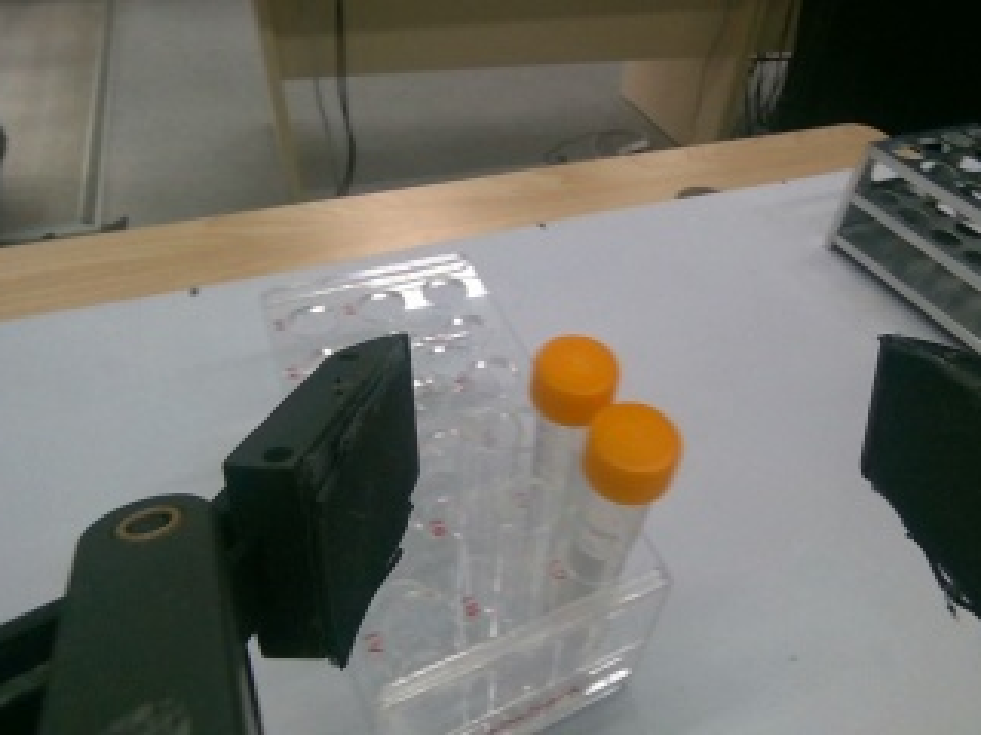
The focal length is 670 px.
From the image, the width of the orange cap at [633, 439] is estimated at 0.8in.
